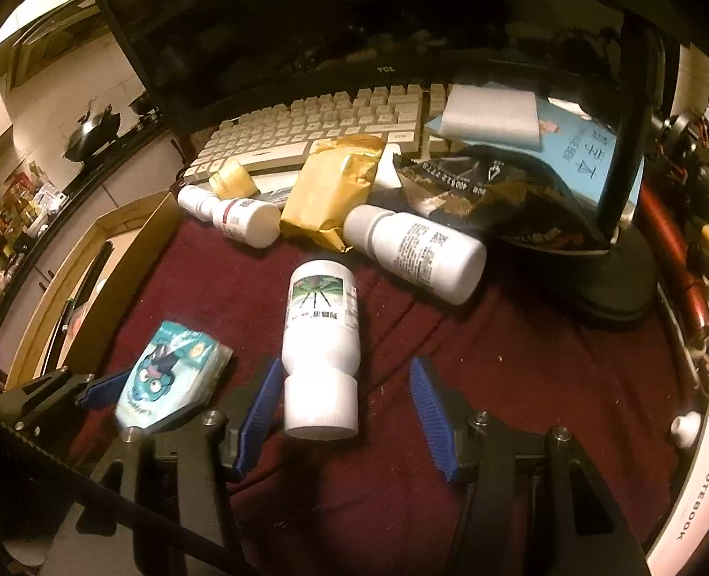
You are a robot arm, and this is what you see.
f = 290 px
A string stretched from the white bottle at column 319, row 343 to the surface at column 201, row 246 would measure 181 mm.
Comparing how far the white bottle at column 319, row 343 and the surface at column 433, row 132 are from the camera, the farther is the surface at column 433, row 132.
A string stretched from the surface at column 262, row 197 to the surface at column 406, row 171 would measure 131 mm.
From the viewpoint of this photo, the surface at column 566, row 416 is 93 mm away.
Of the surface at column 406, row 171 and the surface at column 262, row 197, nearest the camera position is the surface at column 406, row 171.
